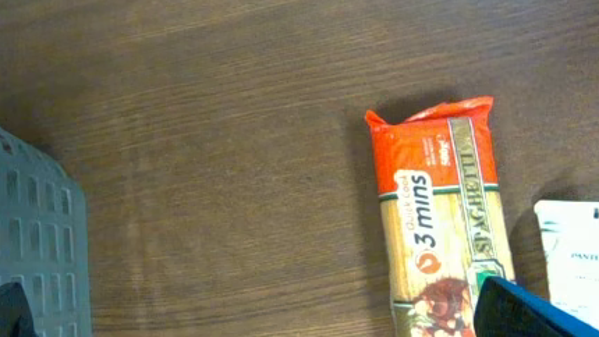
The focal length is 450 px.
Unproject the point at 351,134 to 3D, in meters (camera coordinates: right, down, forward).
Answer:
(0.043, -0.029, 0.386)

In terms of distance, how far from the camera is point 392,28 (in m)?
0.40

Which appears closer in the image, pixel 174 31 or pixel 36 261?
pixel 36 261

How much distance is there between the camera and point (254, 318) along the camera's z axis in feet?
1.20

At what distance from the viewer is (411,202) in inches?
13.17

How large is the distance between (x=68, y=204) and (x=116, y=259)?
66 millimetres

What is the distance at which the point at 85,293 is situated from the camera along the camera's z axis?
37.2 cm

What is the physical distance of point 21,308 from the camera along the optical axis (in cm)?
9.0

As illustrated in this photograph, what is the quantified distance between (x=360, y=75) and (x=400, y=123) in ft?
0.18

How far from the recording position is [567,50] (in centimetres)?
38.1

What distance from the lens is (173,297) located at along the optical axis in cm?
37.4

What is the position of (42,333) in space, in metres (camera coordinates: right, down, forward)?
(-0.169, 0.109, 0.286)

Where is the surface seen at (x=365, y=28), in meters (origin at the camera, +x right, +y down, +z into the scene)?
(0.058, -0.125, 0.404)

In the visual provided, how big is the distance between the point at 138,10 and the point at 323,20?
0.613 feet

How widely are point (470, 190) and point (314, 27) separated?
195 millimetres

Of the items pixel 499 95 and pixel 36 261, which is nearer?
pixel 36 261

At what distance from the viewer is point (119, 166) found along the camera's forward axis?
403 millimetres

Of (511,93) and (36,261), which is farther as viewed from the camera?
(511,93)

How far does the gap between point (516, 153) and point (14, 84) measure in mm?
471

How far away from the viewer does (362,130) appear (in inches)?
15.18

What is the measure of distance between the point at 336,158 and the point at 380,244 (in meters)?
0.08

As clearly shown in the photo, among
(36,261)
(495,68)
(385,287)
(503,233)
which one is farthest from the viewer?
(495,68)

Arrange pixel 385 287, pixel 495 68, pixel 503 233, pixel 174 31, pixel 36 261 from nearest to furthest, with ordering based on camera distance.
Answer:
pixel 36 261
pixel 503 233
pixel 385 287
pixel 495 68
pixel 174 31
